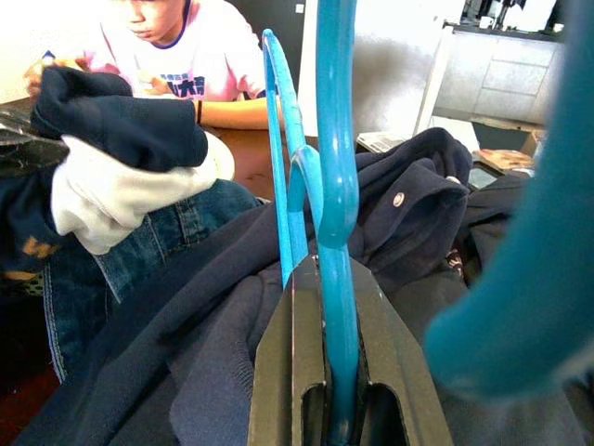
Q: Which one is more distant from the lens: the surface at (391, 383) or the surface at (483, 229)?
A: The surface at (483, 229) is deeper.
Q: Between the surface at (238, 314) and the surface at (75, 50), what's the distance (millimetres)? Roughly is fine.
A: Close to 911 millimetres.
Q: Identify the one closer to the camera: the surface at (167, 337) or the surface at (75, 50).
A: Going with the surface at (167, 337).
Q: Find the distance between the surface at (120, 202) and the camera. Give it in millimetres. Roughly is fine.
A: About 210 millimetres.
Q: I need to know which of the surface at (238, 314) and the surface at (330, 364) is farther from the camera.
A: The surface at (238, 314) is further away.
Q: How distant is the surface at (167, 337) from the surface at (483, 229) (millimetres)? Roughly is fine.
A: Around 262 millimetres, point to point.
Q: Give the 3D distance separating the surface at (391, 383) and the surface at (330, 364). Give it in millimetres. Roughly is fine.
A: It's about 11 millimetres.
